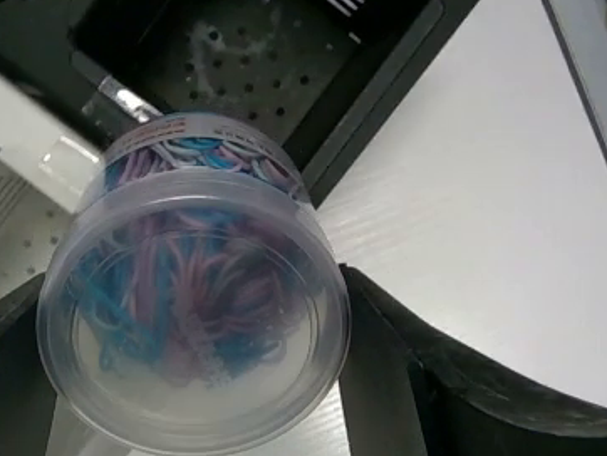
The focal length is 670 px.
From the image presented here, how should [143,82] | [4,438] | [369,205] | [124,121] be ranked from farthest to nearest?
[369,205] → [143,82] → [124,121] → [4,438]

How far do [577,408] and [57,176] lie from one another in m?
0.146

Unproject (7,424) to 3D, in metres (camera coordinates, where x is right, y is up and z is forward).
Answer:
(-0.048, -0.032, 0.103)

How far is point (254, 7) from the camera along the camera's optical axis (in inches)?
11.04

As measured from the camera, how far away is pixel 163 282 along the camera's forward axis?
4.68 inches

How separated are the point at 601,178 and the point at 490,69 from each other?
0.248 ft

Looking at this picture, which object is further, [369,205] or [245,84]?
[369,205]

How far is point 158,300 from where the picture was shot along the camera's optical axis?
4.72 inches

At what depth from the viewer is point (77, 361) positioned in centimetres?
12.2

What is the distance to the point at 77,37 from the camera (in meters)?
0.179

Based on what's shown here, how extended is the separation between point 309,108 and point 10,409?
0.679 feet

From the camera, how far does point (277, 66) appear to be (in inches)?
11.22

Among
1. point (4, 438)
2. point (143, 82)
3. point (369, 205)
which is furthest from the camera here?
point (369, 205)

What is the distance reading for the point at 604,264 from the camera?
34.1 centimetres

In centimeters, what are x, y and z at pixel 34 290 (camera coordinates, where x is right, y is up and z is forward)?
(-5.2, -1.2, 12.4)

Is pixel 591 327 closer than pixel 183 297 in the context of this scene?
No

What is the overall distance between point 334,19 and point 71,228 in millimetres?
190

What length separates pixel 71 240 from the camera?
0.379 feet

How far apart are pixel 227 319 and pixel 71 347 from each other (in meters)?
0.030

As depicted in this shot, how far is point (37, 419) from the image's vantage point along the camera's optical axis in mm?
120

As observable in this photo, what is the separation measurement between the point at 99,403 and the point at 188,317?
2.5 cm

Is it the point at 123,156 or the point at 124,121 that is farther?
the point at 124,121

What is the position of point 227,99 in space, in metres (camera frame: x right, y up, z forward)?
(-0.033, 0.056, 0.285)
